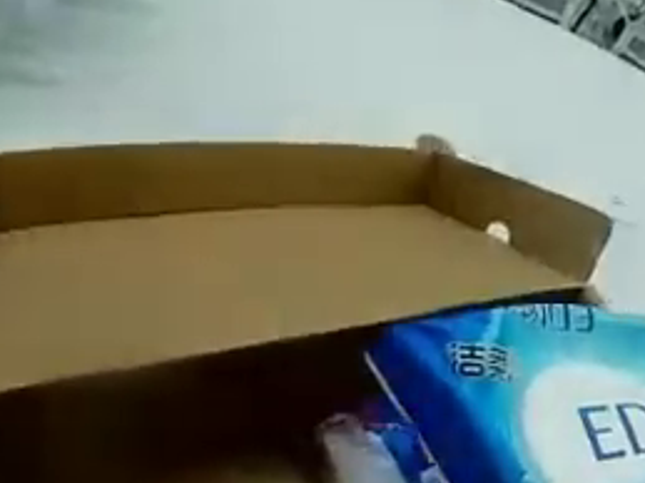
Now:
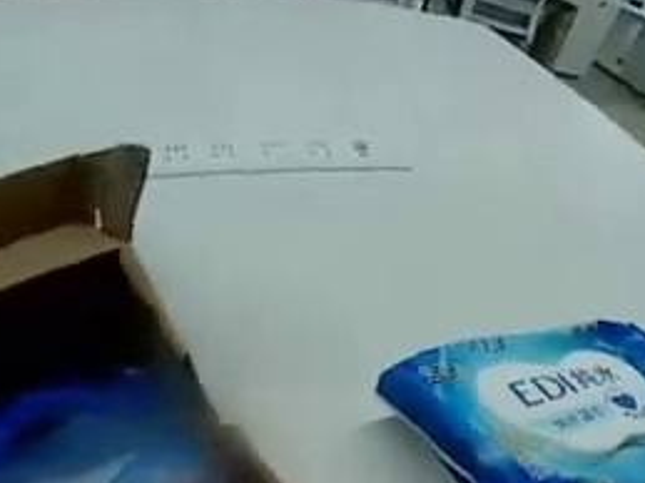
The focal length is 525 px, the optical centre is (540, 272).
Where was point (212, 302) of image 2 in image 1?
hidden
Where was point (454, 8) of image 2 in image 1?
[610, 39]
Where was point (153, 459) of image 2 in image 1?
hidden
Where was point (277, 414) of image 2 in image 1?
hidden
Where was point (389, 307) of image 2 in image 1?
out of view
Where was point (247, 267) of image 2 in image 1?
hidden
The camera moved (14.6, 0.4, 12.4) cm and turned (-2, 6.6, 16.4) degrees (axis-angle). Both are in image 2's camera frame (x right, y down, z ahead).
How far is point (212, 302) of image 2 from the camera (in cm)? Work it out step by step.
Match in image 1: hidden, so can't triangulate
Depth by eye ≈ 25.5 cm
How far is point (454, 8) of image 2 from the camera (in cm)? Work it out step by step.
Match in image 1: (610, 39)
Lens distortion: too large to triangulate
Depth by eye ≈ 264.1 cm
